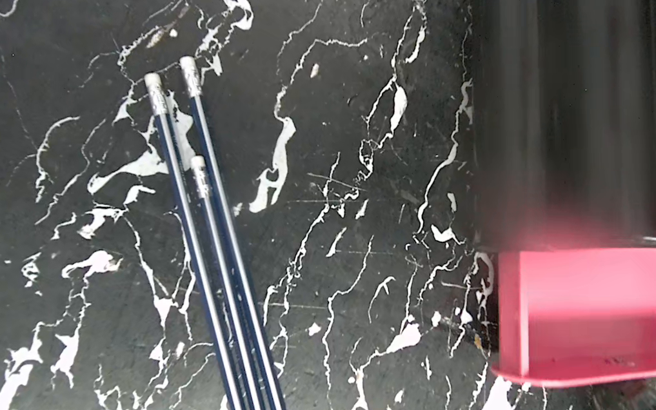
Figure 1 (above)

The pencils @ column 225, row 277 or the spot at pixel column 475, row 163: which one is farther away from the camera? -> spot at pixel column 475, row 163
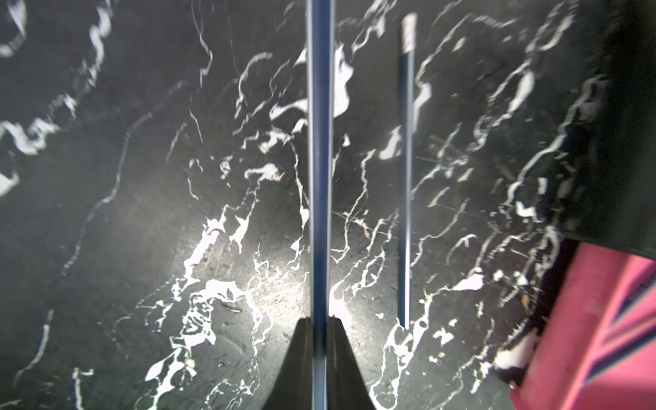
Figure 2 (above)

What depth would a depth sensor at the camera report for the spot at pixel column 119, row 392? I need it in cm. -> 15.0
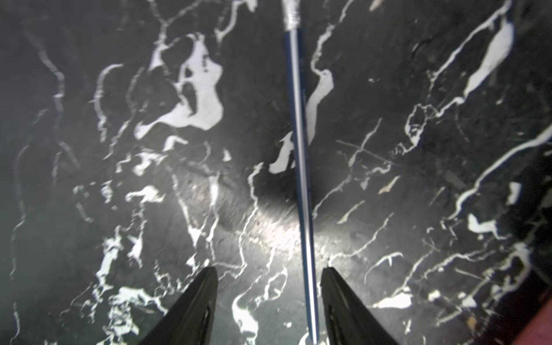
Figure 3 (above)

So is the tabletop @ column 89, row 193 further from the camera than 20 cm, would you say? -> no
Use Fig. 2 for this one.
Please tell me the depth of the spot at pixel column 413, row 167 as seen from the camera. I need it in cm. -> 15.1
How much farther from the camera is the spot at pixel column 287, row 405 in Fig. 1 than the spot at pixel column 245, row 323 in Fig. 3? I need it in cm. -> 9.1
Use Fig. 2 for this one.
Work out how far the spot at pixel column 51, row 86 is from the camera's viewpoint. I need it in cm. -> 12.5
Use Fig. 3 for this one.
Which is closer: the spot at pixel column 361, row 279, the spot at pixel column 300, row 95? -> spot at pixel column 300, row 95
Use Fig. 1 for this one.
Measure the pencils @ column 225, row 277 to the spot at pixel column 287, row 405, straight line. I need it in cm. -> 7.1
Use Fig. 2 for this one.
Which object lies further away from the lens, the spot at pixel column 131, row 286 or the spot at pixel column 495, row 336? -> spot at pixel column 495, row 336
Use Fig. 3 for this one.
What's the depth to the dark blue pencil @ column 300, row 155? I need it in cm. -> 9.6
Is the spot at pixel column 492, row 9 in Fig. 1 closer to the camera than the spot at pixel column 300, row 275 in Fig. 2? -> no
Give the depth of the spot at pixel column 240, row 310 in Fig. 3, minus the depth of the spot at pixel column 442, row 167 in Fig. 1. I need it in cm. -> -13.4
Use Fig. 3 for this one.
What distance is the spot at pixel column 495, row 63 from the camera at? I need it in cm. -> 8.1
